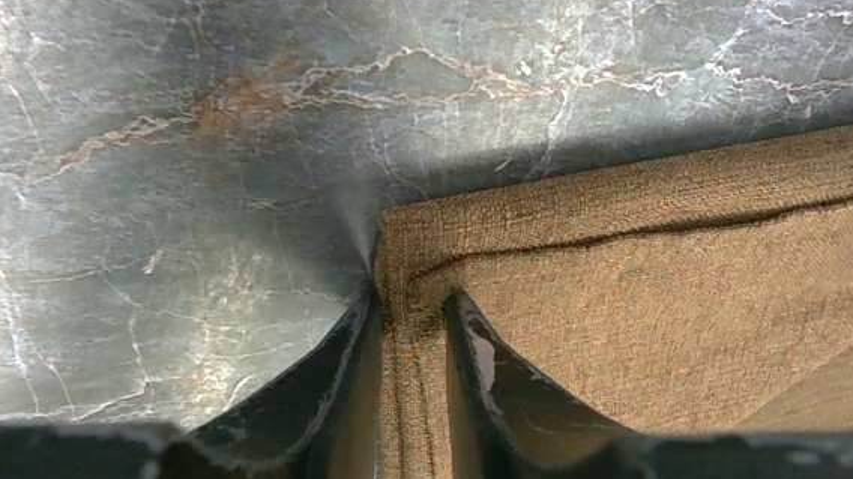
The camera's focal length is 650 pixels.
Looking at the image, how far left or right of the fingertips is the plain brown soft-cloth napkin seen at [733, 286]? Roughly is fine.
9 centimeters right.

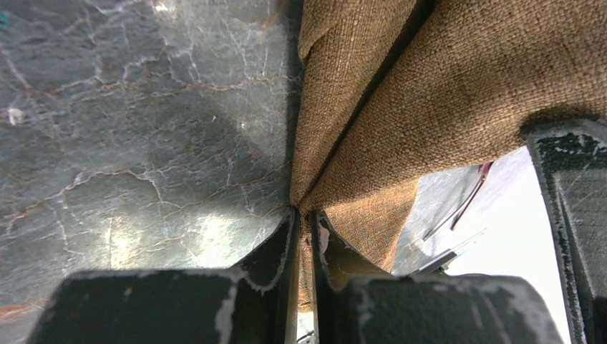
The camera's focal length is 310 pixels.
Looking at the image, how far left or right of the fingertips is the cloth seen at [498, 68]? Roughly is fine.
5 centimeters right.

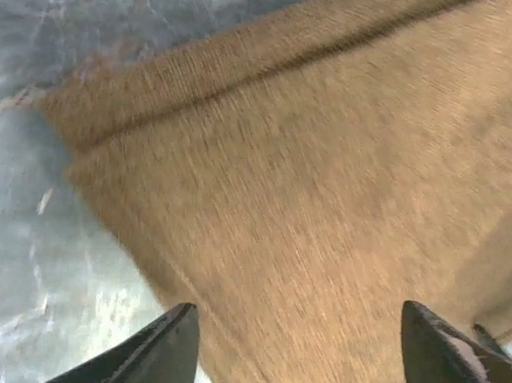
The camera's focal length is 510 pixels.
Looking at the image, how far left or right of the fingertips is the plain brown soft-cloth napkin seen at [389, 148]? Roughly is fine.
3 centimeters right.

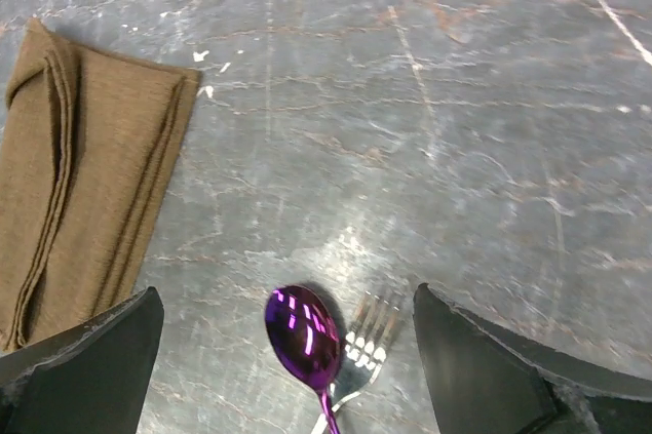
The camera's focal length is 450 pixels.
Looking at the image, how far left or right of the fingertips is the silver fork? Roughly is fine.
4 centimeters right.

